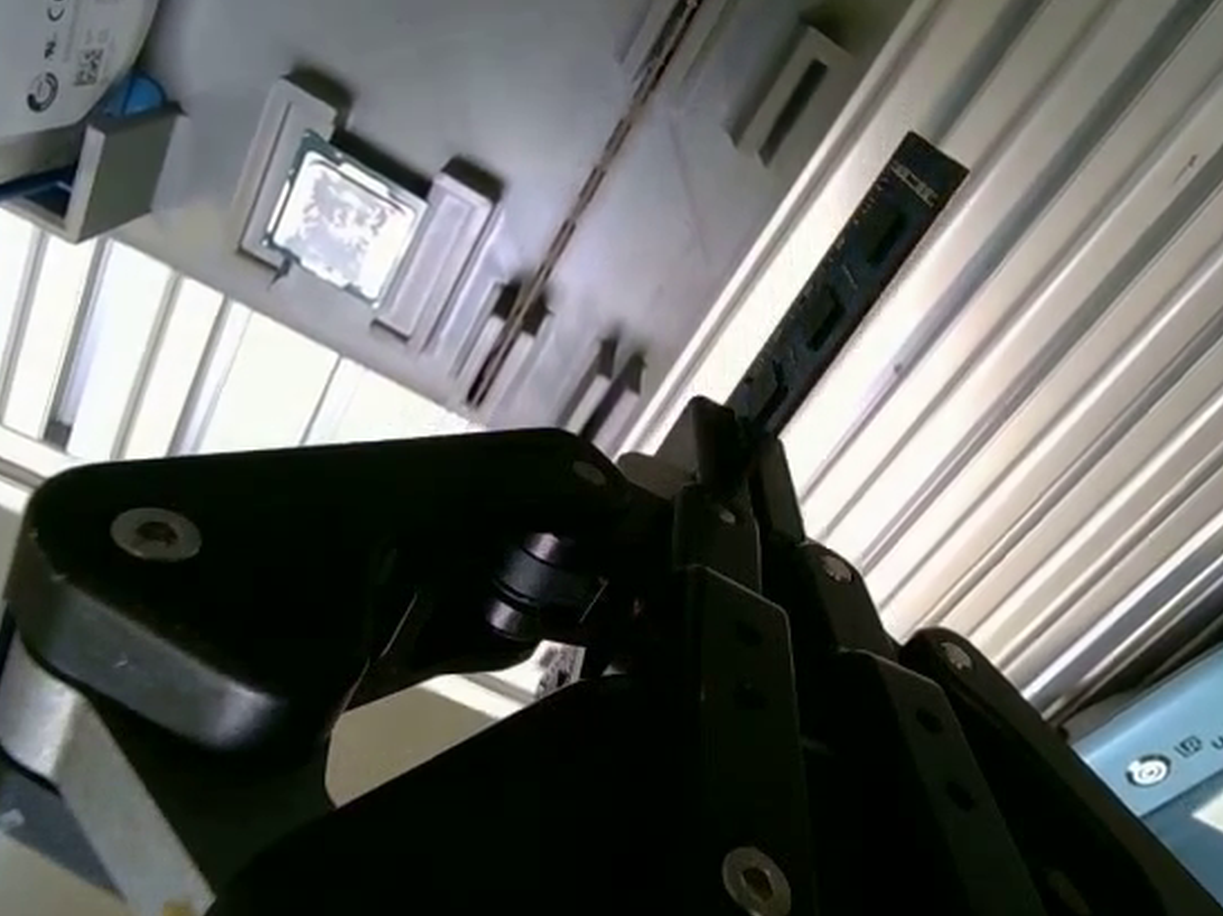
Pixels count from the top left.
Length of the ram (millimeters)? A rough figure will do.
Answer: 53 millimetres
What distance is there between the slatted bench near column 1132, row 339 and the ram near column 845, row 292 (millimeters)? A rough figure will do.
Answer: 198 millimetres
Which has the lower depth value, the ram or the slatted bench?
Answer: the ram
